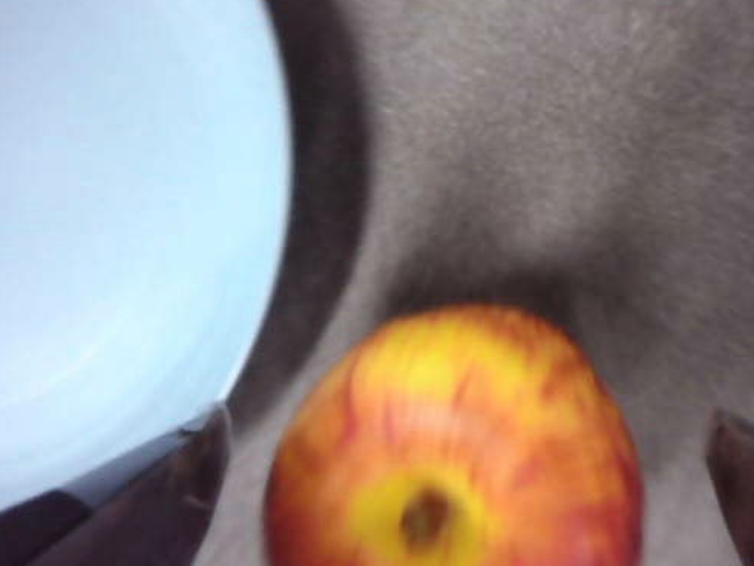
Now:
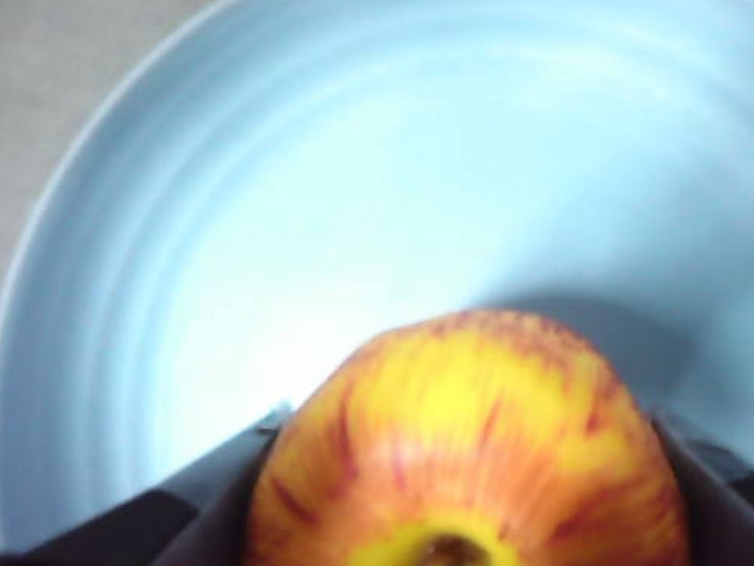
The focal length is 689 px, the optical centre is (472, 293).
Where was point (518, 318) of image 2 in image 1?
moved
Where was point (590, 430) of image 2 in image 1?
moved
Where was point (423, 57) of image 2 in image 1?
out of view
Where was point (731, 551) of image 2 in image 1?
on the gripper
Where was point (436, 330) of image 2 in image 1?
moved
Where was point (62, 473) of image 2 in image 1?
out of view
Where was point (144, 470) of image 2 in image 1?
out of view
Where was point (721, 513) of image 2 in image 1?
on the gripper
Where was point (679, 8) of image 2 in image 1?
out of view
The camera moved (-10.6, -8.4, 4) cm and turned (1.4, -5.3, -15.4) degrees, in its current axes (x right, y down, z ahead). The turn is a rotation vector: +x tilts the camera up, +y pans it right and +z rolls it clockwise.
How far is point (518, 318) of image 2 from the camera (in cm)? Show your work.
Match in image 1: it moved, so can't triangulate
Depth: about 10.2 cm
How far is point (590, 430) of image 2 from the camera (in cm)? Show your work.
Match in image 1: it moved, so can't triangulate
Depth: about 8.7 cm
